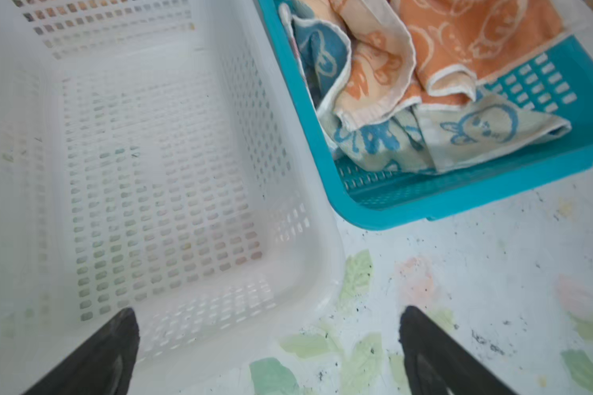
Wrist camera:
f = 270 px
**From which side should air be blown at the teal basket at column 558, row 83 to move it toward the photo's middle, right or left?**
Right

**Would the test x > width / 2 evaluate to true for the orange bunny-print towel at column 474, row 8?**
Yes

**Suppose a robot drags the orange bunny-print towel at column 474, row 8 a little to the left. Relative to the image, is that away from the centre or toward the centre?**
Toward the centre

